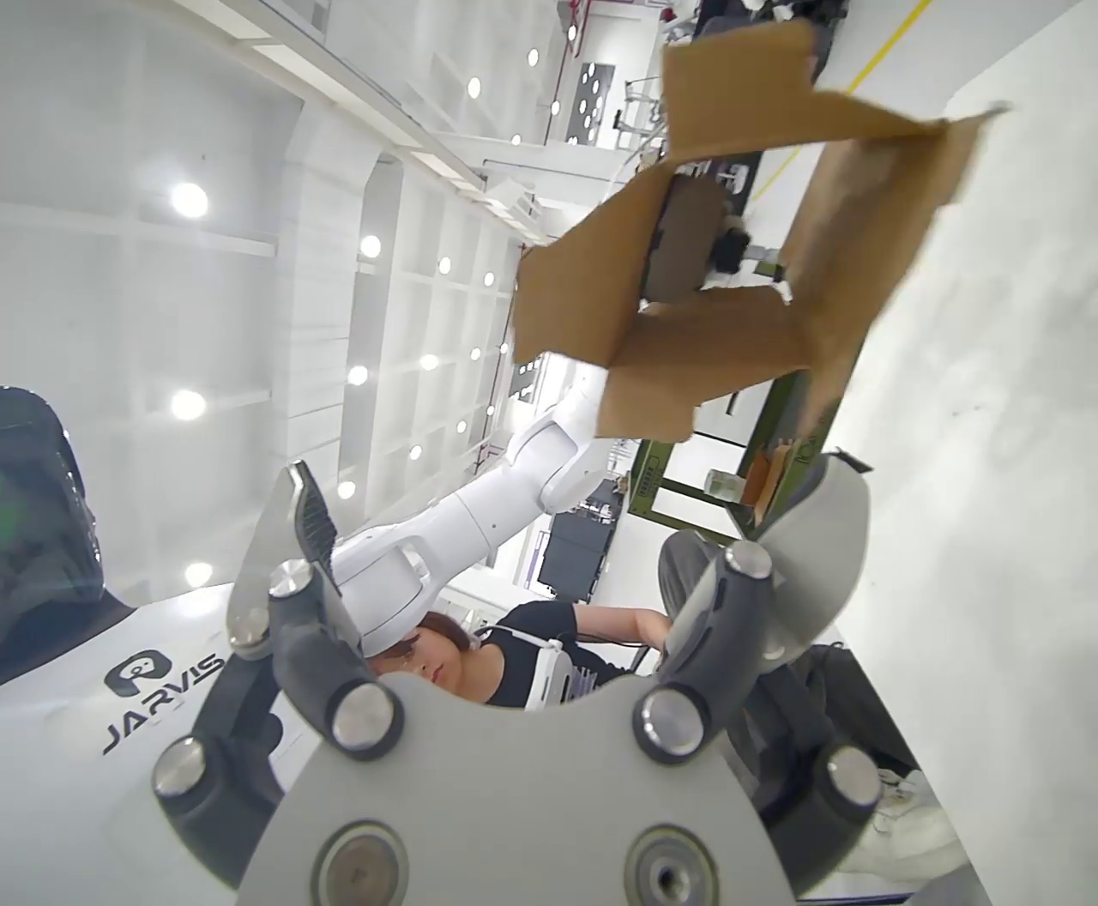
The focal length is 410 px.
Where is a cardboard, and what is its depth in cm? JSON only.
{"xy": [738, 93], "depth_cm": 9.4}
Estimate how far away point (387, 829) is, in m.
0.05
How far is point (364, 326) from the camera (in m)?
4.40
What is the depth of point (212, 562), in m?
3.81
